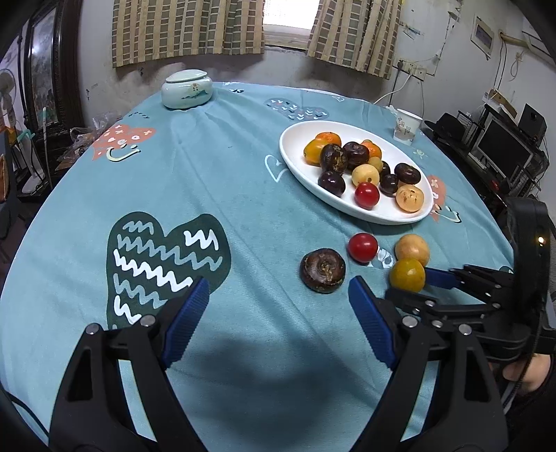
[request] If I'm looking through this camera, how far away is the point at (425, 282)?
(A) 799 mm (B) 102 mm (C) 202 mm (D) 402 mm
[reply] C
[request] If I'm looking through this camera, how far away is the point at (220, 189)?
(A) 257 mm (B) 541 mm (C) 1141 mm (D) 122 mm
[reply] A
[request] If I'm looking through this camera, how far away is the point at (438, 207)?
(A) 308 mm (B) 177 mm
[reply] A
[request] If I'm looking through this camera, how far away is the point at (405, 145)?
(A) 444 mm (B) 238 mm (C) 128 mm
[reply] A
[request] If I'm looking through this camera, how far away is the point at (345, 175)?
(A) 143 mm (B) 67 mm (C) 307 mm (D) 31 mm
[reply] C
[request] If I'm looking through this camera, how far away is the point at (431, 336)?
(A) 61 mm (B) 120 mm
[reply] A
